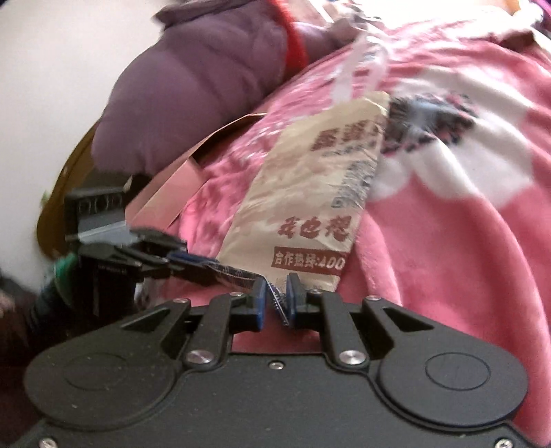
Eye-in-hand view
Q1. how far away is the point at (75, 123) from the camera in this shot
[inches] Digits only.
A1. 52.7

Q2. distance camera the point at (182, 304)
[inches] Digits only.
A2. 3.4

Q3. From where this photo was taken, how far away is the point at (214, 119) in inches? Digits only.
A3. 29.3

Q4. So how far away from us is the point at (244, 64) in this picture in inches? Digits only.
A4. 27.3

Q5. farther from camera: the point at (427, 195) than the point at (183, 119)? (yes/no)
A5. no

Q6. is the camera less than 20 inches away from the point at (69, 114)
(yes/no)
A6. no

